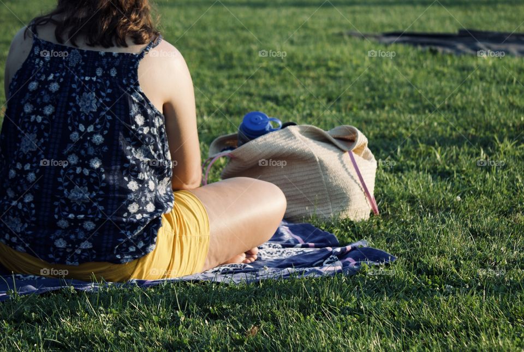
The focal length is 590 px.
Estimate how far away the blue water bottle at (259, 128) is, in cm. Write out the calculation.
Endpoints: (237, 139), (281, 121)
True span ~ 29.0 cm
Span in the image = sqrt((281 - 237)**2 + (139 - 121)**2) = 48 px
Distance from the camera = focal length * true span / span in the image = 590 * 29.0 / 48 = 356.5 cm
